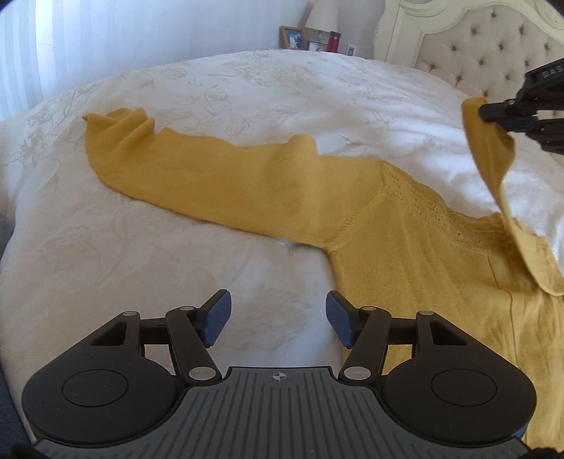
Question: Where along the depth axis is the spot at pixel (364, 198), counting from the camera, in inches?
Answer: 10.8 in.

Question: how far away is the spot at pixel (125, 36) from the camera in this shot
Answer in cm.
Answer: 77.9 cm.

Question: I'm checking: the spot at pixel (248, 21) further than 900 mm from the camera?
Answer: Yes.

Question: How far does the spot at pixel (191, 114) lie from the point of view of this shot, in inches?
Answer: 14.0 in.

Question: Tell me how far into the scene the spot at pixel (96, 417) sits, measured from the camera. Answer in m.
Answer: 0.036 m.

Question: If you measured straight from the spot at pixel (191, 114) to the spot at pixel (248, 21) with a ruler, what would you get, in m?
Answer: 1.346 m.

